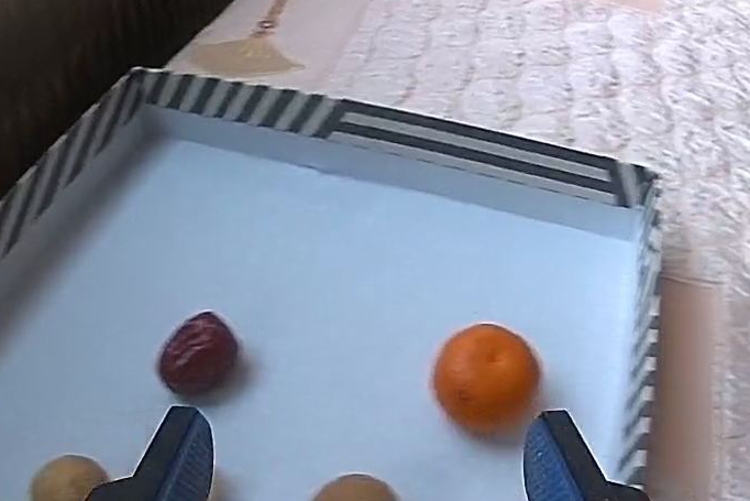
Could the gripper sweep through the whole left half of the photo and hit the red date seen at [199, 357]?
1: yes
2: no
1: yes
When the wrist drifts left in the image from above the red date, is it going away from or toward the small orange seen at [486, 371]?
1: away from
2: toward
1: away from
